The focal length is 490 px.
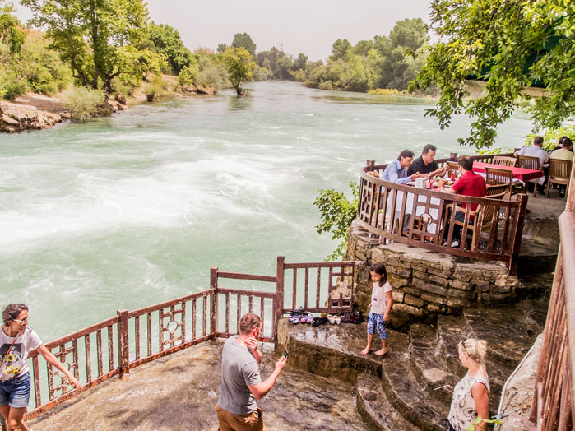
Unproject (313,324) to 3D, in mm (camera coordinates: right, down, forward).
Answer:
(379, 1613, 7206)

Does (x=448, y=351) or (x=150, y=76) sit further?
(x=150, y=76)

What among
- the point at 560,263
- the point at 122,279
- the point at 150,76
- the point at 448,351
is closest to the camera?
the point at 560,263

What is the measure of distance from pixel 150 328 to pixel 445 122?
638 cm

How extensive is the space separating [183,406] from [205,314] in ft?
6.07

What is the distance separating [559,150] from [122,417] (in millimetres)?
9914

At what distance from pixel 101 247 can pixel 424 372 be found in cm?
1066

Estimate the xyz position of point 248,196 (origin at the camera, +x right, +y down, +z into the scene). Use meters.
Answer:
(-1.51, -0.70, 19.04)

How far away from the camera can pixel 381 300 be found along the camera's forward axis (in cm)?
609

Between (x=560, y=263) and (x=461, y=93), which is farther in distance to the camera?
(x=461, y=93)

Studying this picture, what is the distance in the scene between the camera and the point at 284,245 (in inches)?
574

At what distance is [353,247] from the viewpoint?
25.8 feet

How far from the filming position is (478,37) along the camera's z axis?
7.46 metres

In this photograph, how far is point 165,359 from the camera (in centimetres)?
712

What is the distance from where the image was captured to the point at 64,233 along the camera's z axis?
1463cm

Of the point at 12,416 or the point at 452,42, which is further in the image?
the point at 452,42

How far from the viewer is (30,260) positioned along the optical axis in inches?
506

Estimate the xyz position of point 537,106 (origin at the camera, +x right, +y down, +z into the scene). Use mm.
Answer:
(7537, -3277, 14685)

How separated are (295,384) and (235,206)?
39.0 feet

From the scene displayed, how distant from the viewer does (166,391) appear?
6135 mm

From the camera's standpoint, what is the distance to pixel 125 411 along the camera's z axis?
572 cm

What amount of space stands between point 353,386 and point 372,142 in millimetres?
25783

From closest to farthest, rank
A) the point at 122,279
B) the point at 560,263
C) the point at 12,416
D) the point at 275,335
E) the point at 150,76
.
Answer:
the point at 560,263
the point at 12,416
the point at 275,335
the point at 122,279
the point at 150,76
